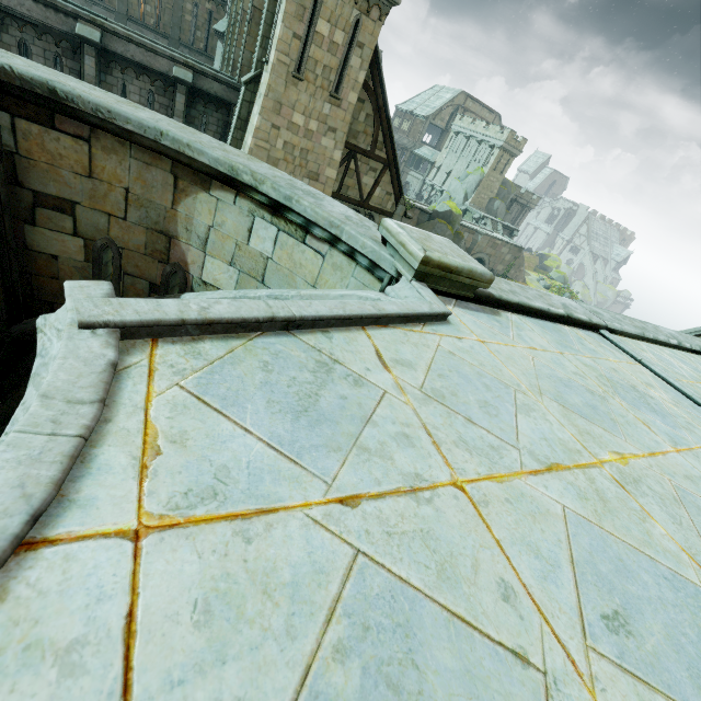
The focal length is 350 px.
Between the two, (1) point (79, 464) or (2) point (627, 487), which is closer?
(1) point (79, 464)

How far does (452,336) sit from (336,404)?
1.56m

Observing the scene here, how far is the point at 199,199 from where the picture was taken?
4.53 metres

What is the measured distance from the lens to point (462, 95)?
61.5 meters

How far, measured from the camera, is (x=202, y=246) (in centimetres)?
483

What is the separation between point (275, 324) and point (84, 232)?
455cm

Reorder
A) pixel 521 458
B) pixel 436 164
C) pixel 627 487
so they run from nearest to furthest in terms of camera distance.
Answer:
pixel 521 458 → pixel 627 487 → pixel 436 164

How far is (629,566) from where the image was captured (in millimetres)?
1565

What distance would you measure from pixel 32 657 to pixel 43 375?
0.96 m

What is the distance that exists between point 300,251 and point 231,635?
404 centimetres

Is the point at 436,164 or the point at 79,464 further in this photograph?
the point at 436,164

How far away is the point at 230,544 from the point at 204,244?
4.61m

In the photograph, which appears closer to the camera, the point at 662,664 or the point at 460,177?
the point at 662,664

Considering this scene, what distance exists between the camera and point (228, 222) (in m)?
4.57

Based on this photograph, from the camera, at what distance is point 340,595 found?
1012 millimetres

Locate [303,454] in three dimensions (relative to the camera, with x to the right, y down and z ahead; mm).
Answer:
(-180, 401, 1356)

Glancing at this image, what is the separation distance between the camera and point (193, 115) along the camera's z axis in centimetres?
1630

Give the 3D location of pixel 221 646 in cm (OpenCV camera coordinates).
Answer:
(-30, 70, 82)

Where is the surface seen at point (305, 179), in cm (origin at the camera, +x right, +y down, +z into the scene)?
(-200, -753, 1540)

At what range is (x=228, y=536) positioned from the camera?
102 centimetres

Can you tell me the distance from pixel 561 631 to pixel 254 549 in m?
1.08

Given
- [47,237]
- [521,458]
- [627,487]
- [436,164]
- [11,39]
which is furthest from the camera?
[436,164]

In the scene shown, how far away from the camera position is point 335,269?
4.18m
